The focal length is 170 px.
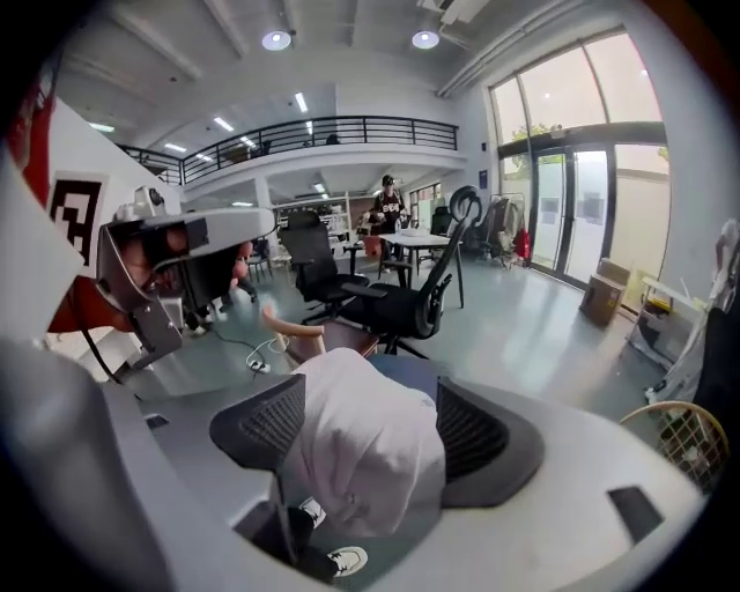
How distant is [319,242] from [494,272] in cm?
298.0

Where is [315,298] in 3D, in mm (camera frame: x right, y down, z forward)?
(-468, 38, 1421)

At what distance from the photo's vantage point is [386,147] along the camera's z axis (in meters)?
3.306

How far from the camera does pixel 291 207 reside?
4029mm

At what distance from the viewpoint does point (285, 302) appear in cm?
224.3

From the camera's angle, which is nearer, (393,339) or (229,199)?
(393,339)

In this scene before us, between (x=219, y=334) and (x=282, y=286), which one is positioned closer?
(x=219, y=334)

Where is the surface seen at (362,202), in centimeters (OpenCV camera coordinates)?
(-29.8, -330.3, 584.7)

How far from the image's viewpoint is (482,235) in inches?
139.91

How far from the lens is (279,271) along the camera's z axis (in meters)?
3.708

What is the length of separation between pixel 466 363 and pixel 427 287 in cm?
77.9

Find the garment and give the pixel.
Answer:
(364, 457)

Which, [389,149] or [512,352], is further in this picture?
[389,149]

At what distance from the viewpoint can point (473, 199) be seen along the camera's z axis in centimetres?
67.4

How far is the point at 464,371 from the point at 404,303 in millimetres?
649

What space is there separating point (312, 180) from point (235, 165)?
2.341 meters

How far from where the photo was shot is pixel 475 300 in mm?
1941

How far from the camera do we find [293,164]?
3233 mm
